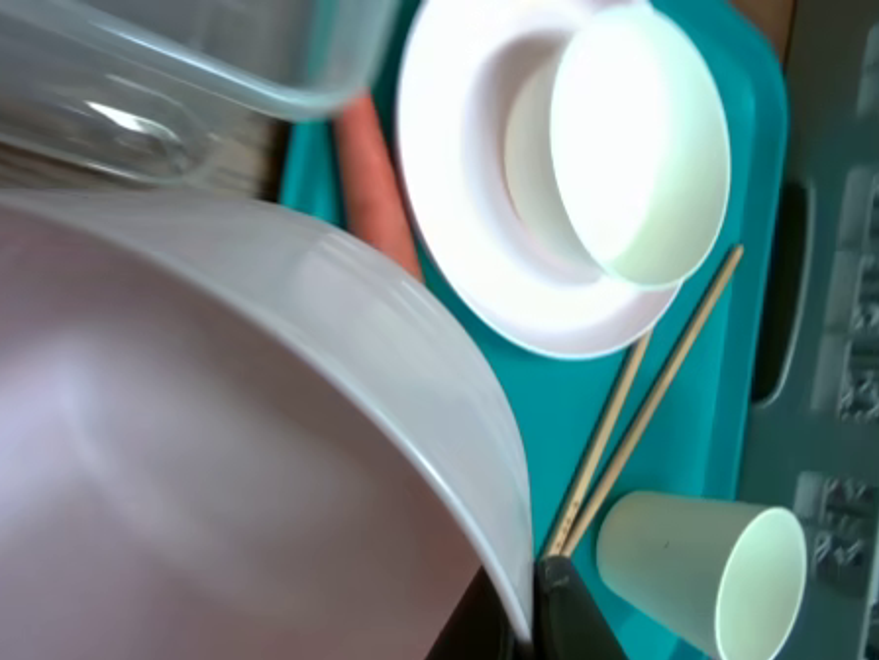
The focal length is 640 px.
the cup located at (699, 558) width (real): 6.9 cm
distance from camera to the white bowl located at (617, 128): 32.3 cm
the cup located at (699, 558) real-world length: 10.1 cm
